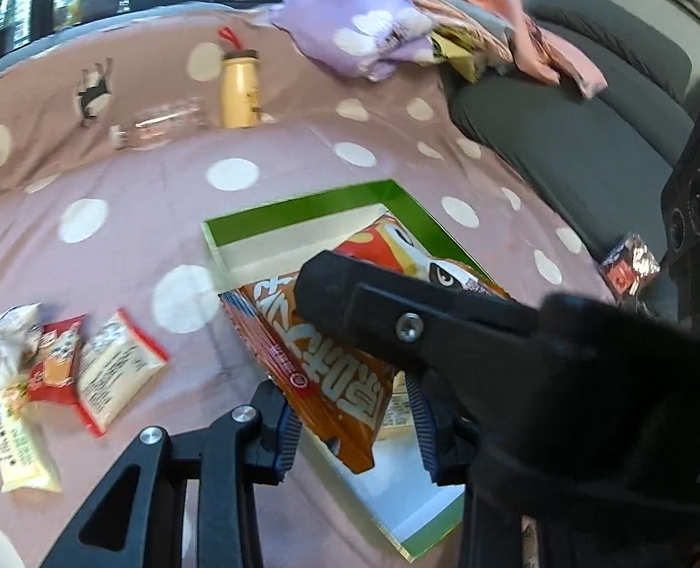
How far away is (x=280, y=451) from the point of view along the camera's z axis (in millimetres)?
70

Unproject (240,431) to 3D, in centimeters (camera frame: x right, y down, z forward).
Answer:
(-2.8, 3.7, 7.1)

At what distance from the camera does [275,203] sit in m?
0.256

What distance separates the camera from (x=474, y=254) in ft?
1.319

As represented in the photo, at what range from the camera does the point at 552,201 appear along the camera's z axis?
584 mm

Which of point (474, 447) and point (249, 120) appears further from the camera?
point (249, 120)

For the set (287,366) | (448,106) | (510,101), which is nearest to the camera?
(287,366)

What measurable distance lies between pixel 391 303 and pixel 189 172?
391 mm

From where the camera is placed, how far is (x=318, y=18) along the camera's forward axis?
0.413m

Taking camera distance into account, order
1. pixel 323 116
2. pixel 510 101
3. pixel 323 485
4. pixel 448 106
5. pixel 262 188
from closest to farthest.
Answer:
pixel 323 485, pixel 262 188, pixel 323 116, pixel 510 101, pixel 448 106

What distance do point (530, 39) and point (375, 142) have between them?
50.5cm

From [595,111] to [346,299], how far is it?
32.58 inches

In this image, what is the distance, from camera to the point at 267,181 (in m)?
0.375

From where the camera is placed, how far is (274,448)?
7.1cm

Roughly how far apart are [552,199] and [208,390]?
0.714 m

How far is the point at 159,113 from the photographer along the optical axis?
0.378 m

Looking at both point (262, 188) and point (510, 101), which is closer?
point (262, 188)

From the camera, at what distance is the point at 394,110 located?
0.634 metres

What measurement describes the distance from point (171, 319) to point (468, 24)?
0.736 m

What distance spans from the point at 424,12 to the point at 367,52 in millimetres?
201

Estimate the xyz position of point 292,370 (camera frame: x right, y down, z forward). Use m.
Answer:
(-0.016, 0.025, 0.087)

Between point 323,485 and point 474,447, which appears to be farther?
point 323,485

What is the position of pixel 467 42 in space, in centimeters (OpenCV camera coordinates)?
(25.1, -52.4, 51.1)
